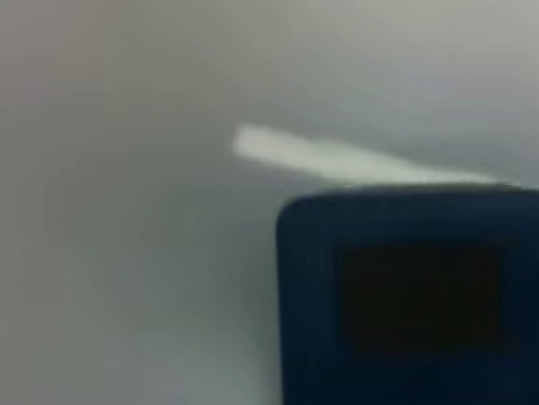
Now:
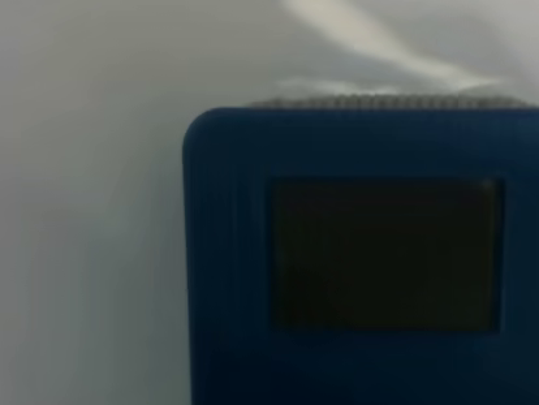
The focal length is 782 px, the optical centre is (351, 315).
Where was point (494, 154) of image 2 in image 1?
moved
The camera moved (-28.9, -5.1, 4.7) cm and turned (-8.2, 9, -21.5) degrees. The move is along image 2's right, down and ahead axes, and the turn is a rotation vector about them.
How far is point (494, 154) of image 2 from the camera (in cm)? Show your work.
Match in image 1: it moved, so can't triangulate
Depth ≈ 9.9 cm
